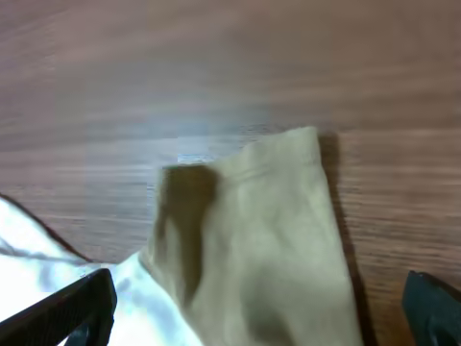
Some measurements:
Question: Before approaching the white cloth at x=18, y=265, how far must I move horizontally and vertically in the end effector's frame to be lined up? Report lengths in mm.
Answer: 138 left, 47 down

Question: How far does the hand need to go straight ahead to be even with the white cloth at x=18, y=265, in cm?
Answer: 6.1

